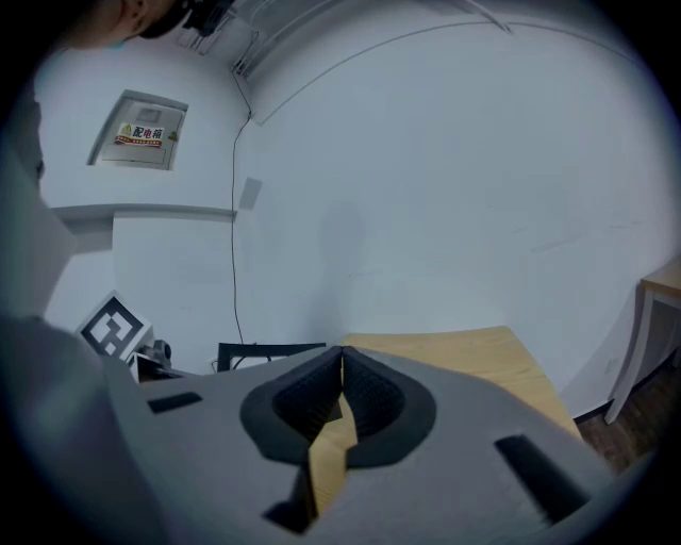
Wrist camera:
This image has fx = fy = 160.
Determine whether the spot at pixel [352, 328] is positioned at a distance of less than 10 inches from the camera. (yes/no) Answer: No.
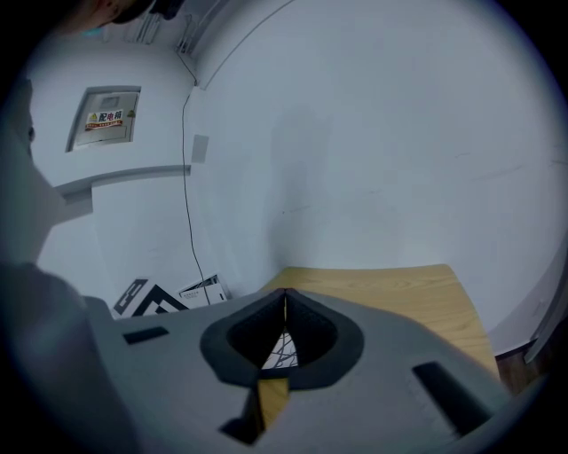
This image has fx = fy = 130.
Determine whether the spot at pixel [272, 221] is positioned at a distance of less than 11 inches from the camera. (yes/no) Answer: No.
